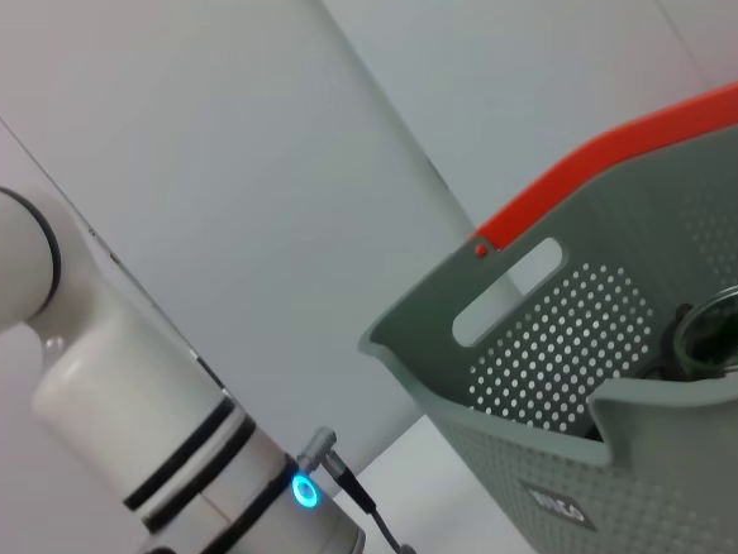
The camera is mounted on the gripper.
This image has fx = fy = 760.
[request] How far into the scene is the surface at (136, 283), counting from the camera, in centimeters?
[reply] Somewhere near 76.1 cm.
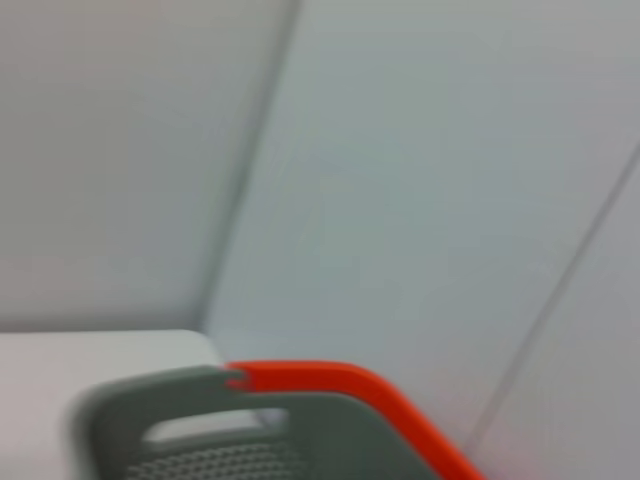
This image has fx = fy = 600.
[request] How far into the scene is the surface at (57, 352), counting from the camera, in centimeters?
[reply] Somewhere near 65.8 cm.
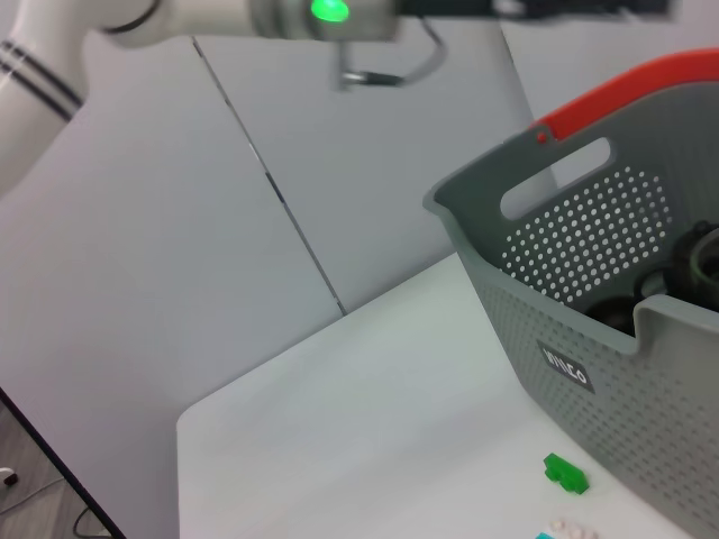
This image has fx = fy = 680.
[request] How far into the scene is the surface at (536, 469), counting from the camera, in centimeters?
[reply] Somewhere near 50.2 cm.
